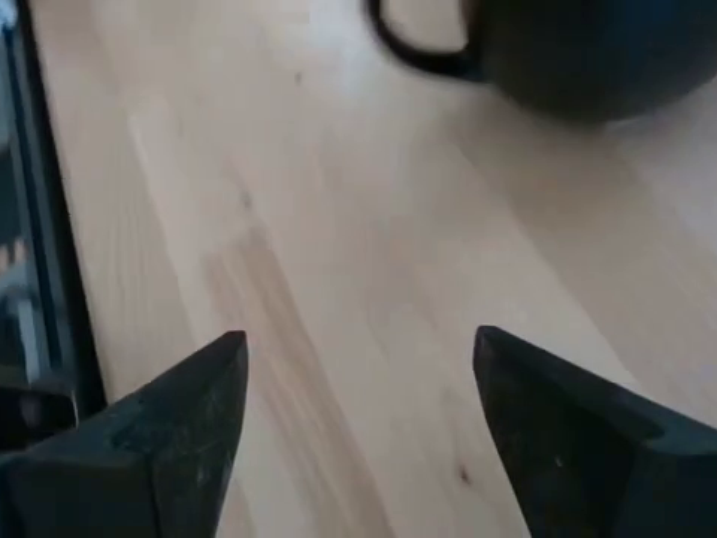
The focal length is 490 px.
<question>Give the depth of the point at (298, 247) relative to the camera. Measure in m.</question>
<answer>0.215m</answer>
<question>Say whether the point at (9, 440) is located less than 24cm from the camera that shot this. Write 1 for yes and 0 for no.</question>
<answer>1</answer>
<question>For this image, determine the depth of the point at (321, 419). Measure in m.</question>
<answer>0.184m</answer>
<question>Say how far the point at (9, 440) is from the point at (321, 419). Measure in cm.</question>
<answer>10.8cm</answer>
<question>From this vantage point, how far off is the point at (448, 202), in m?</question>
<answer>0.207m</answer>
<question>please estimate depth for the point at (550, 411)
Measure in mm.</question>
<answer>81mm</answer>
